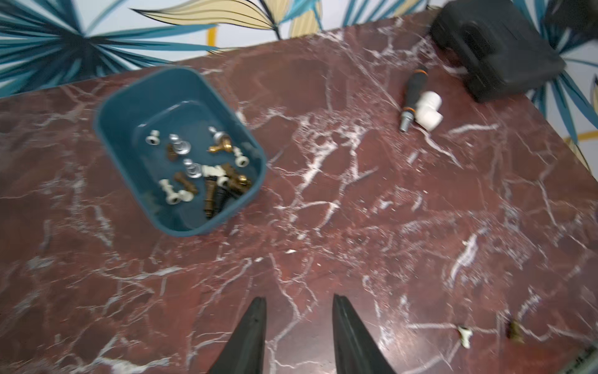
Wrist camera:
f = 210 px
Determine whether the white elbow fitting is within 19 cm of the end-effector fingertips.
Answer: No
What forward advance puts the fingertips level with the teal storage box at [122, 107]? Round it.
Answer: Approx. 28 cm
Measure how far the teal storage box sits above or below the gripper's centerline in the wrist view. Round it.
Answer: Up: 4 cm
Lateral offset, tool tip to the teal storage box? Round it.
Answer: Left: 27 cm
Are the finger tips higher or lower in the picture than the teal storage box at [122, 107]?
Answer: Lower
